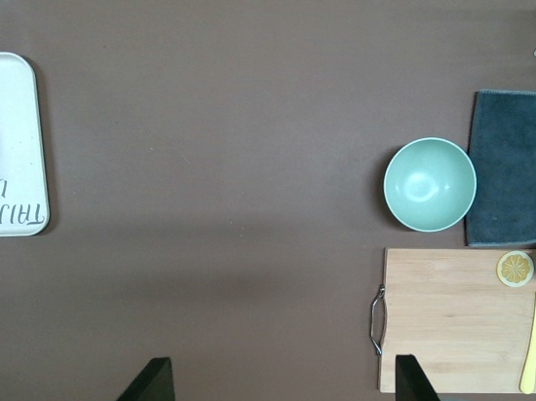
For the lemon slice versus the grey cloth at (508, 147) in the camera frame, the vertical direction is down.
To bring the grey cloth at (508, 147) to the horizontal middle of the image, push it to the left.
